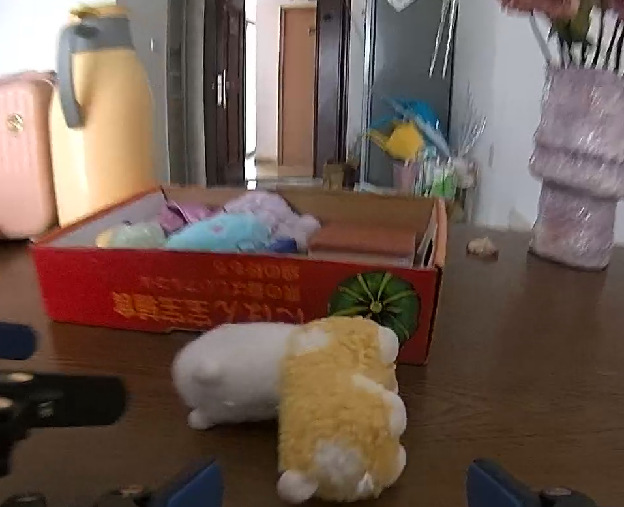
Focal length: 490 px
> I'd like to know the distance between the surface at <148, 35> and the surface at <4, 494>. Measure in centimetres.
333.8 cm
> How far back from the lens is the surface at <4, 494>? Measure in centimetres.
19.1 cm
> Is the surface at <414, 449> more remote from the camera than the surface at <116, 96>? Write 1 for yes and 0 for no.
0
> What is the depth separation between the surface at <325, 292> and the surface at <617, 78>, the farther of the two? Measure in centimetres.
12.3 cm
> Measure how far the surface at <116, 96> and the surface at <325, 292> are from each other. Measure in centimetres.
38.2 cm
